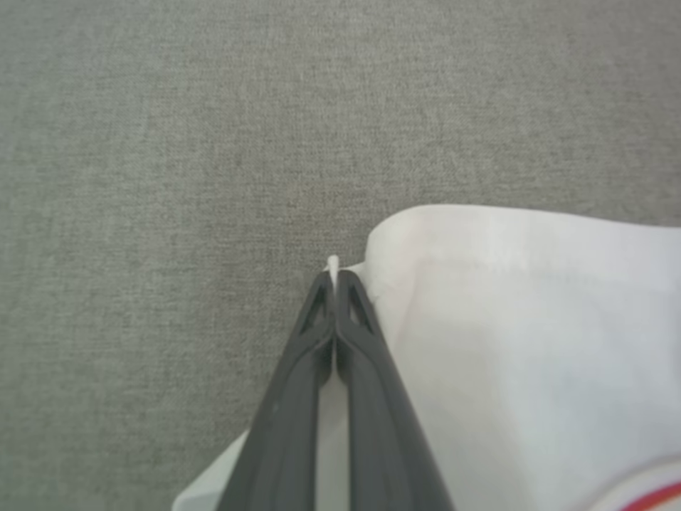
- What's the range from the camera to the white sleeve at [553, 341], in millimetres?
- About 91mm.
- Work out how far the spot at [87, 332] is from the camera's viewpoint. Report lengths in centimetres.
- About 9.0cm.
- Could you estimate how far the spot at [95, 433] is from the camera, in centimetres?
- About 8.4cm.
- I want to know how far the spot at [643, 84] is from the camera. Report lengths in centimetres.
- About 10.4cm.
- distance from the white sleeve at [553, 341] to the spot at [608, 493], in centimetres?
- About 3.8cm.
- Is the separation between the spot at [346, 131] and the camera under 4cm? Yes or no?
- No.
